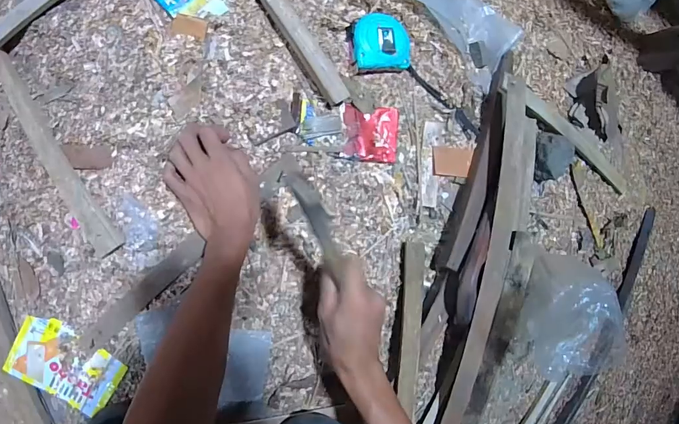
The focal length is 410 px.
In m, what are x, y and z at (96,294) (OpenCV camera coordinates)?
(-0.286, 0.096, 0.414)

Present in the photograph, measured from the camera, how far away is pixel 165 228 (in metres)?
0.437

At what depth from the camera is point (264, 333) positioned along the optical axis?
482mm

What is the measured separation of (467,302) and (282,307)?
23.0 cm

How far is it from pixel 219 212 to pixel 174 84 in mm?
161

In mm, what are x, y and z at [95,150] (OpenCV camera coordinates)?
(-276, -76, 406)

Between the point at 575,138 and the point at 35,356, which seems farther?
the point at 575,138

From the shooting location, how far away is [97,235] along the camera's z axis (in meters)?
0.382

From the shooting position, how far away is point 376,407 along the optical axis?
0.386 m

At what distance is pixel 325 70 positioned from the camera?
45.5 cm

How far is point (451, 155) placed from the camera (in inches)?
21.09

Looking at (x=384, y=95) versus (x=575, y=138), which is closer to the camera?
(x=384, y=95)

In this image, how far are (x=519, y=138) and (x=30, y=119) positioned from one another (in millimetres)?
591

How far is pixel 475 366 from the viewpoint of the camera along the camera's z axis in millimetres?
494

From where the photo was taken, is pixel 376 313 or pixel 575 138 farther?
pixel 575 138

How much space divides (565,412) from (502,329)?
14.42 inches

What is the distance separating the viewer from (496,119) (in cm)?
53.2

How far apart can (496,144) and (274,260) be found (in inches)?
13.20

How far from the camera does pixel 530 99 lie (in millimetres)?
556

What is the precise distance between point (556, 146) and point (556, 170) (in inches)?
1.44

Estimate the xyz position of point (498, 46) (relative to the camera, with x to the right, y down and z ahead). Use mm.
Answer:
(252, -252, 556)
